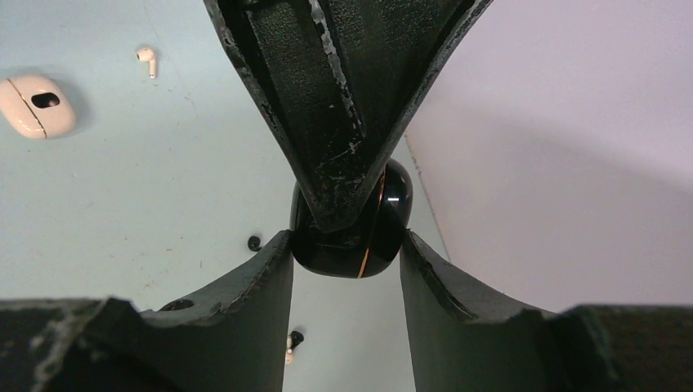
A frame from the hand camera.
Tell which is farther away: the cream earbud at (x=147, y=59) or the beige charging case at (x=37, y=104). -> The cream earbud.
Verify: the spot at pixel (x=212, y=227) has smaller depth from the camera than the spot at pixel (x=519, y=61). -> Yep.
Compared with the spot at pixel (x=612, y=113), is the spot at pixel (x=453, y=110) closer to the camera? -> Nope.
nearer the camera? the spot at pixel (x=216, y=113) or the spot at pixel (x=415, y=90) -> The spot at pixel (x=415, y=90).
